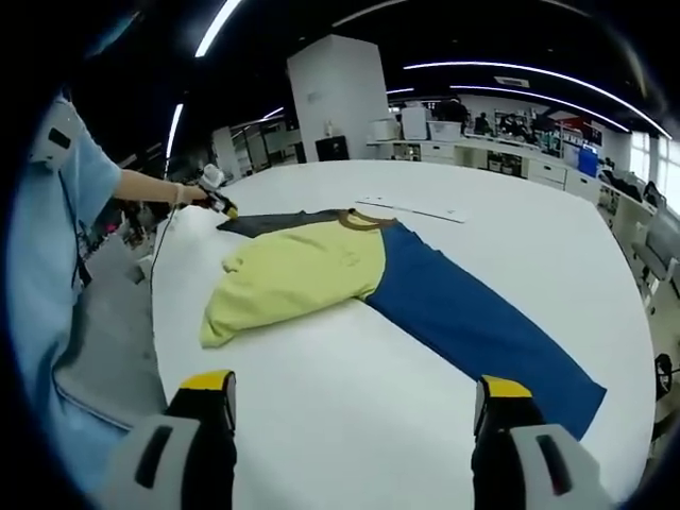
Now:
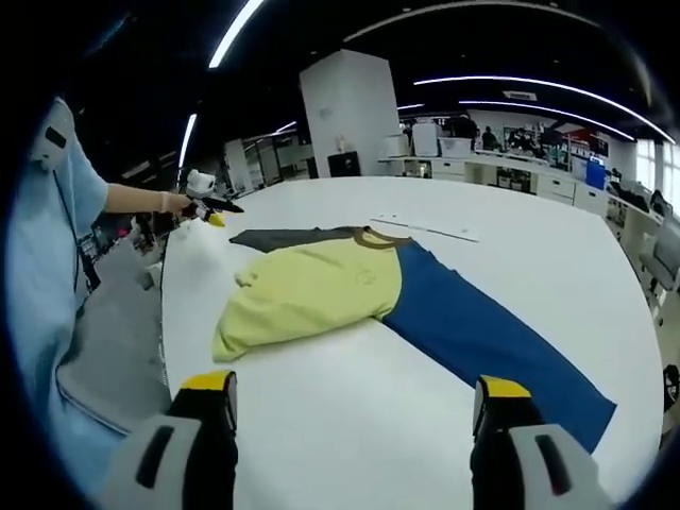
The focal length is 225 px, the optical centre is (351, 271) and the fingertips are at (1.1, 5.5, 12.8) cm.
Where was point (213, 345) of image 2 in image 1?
[201, 333]
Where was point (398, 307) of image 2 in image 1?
[382, 287]
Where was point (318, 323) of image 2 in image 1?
[302, 306]
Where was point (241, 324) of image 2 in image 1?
[228, 310]
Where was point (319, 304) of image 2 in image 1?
[304, 287]
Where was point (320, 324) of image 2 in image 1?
[304, 307]
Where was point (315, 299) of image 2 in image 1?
[299, 281]
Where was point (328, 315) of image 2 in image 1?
[313, 297]
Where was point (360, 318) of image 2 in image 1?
[343, 299]
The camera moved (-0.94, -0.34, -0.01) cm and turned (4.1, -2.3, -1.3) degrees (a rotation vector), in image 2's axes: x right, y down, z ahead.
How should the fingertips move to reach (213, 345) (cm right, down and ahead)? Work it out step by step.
Match in image 1: (201, 333)
Lens distortion: too large to triangulate
Estimated depth ≈ 26.0 cm
Right of the camera ≈ -19.5 cm
Down from the camera ≈ 10.4 cm
From the fingertips = (right, down, depth) − fingertips = (-19.5, 10.4, 26.0) − (1.1, 5.5, 12.8) = (-20.6, 4.9, 13.2) cm
Would the fingertips close on that exact spot? no
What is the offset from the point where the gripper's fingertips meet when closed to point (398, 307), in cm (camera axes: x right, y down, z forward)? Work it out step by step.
Match in image 1: (382, 287)
Lens distortion: small
Corrected for the turn = (382, 287) rotated by (-4.1, 2.3, 1.3) degrees = (391, 304)
Parallax in x = 391 − 398 = -7 px, too small to triangulate
Estimated depth ≈ 27.9 cm
Right of the camera ≈ 6.0 cm
Down from the camera ≈ 4.6 cm
From the fingertips = (right, down, depth) − fingertips = (6.0, 4.6, 27.9) − (1.1, 5.5, 12.8) = (4.9, -0.9, 15.1) cm
Would the fingertips close on that exact spot? no
